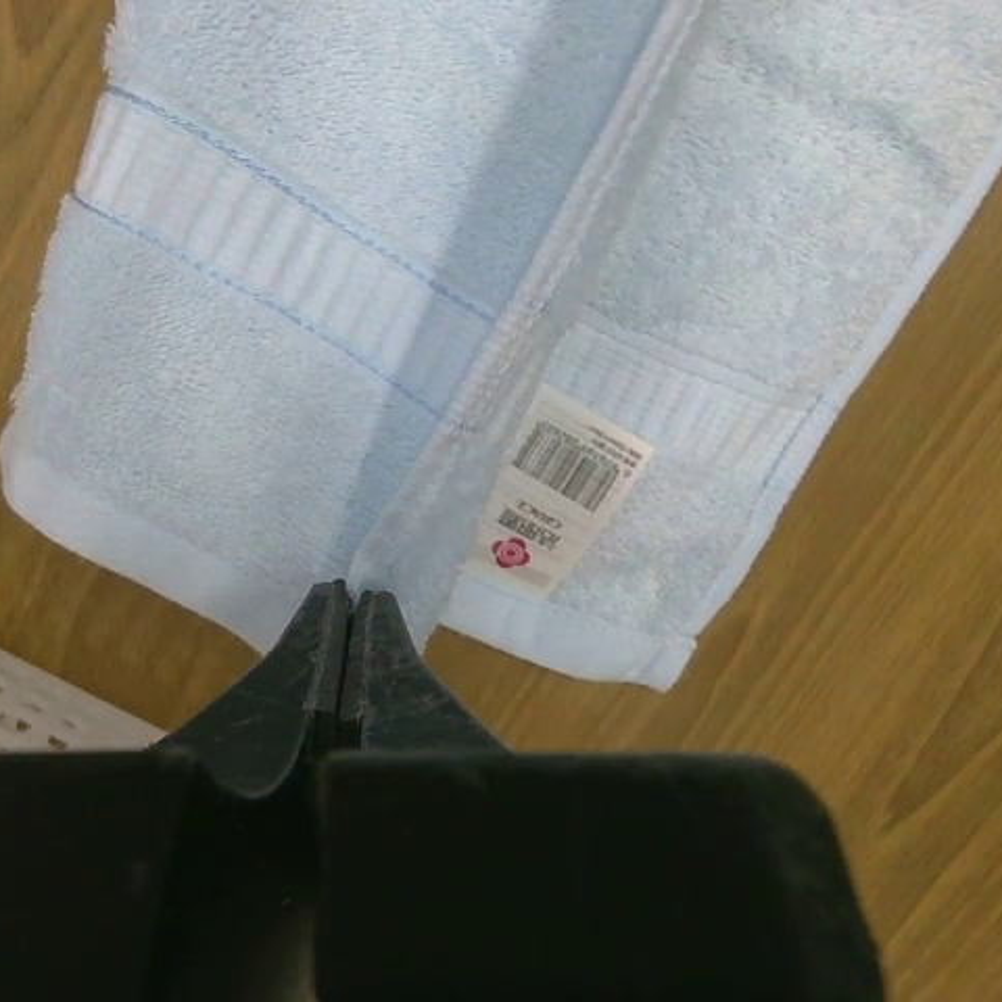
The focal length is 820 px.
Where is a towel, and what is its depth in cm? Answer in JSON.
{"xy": [355, 220], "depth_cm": 16.0}
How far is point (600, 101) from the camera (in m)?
0.150
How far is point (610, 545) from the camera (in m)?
0.197
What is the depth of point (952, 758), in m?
0.219
